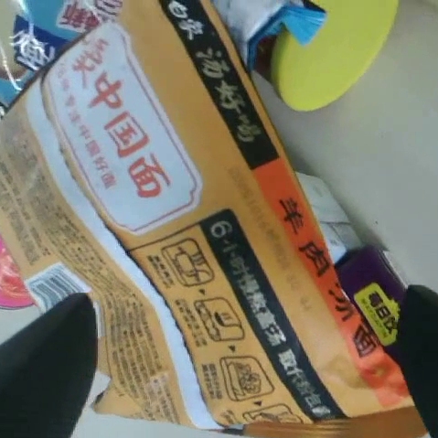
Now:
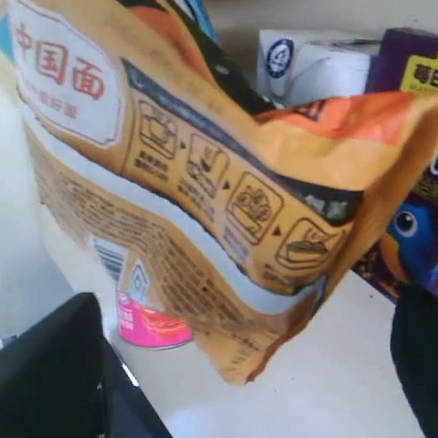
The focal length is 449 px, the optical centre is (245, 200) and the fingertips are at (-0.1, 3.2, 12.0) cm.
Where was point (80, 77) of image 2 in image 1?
[141, 168]
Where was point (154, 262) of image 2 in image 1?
[116, 324]
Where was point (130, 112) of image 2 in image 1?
[166, 233]
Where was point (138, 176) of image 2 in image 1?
[144, 267]
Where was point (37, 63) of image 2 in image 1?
[110, 123]
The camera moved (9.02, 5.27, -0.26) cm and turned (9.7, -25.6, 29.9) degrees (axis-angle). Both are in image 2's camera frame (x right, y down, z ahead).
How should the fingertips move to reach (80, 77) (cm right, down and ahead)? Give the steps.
Match in image 1: (141, 168)
Lens distortion: small
Without the rotation = (141, 168) rotated by (-9.7, 25.6, -29.9) degrees = (354, 246)
Disparity in x = 354 - 80 = 274 px
Pixels from centre = 354 - 245 = 109 px
Depth = (focal length · move right - pixels from centre · move ahead) / disparity = (449 · 9.02 - 109 · (-0.26)) / 274 = (4049.98 - (-28.34)) / 274 = 4078.32 / 274 = 14.9 cm
Right of the camera = (x - centre x) · depth / focal length = (80 - 245) · 14.9 / 449 = -5.5 cm
Down from the camera = (y - centre y) · depth / focal length = (77 - 200) · 14.9 / 449 = -4.1 cm
From the fingertips = (right, down, depth) - fingertips = (-5.5, -4.1, 14.9) - (-0.1, 3.2, 12.0) = (-5.4, -7.3, 2.9) cm
Between the fingers? no
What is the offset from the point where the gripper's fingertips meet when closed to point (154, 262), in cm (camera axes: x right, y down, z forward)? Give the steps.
Match in image 1: (116, 324)
Lens distortion: small
Without the rotation = (116, 324) rotated by (-9.7, 25.6, -29.9) degrees = (417, 408)
Disparity in x = 417 - 154 = 263 px
Pixels from centre = 417 - 245 = 172 px
Depth = (focal length · move right - pixels from centre · move ahead) / disparity = (449 · 9.02 - 172 · (-0.26)) / 263 = (4049.98 - (-44.72)) / 263 = 4094.7 / 263 = 15.6 cm
Right of the camera = (x - centre x) · depth / focal length = (154 - 245) · 15.6 / 449 = -3.2 cm
Down from the camera = (y - centre y) · depth / focal length = (262 - 200) · 15.6 / 449 = 2.2 cm
From the fingertips = (right, down, depth) - fingertips = (-3.2, 2.2, 15.6) - (-0.1, 3.2, 12.0) = (-3.1, -1.0, 3.6) cm
Between the fingers? no
